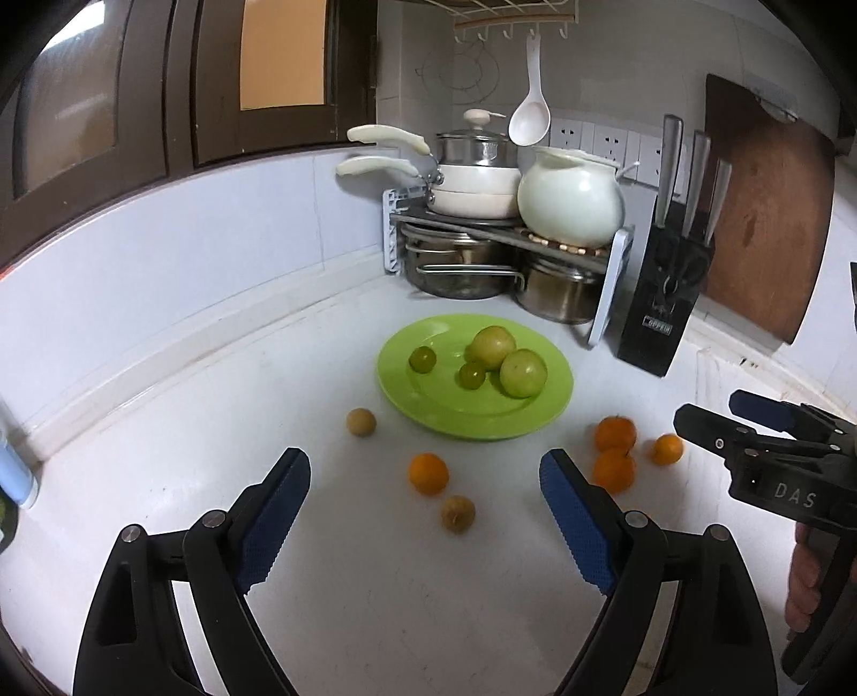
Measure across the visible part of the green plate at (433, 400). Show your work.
Physical size ≈ 21.6 cm
Edges: (378, 377), (572, 377)
Apparent size = 572 - 378 = 194 px
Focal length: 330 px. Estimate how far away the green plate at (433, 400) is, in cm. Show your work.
Depth = focal length * physical size / apparent size = 330 * 21.6 / 194 = 36.7 cm
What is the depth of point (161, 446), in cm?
27.0
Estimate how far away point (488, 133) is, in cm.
43.1
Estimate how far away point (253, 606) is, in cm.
16.4
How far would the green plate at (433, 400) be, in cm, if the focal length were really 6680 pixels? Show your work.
Depth = focal length * physical size / apparent size = 6680 * 21.6 / 194 = 743.8 cm
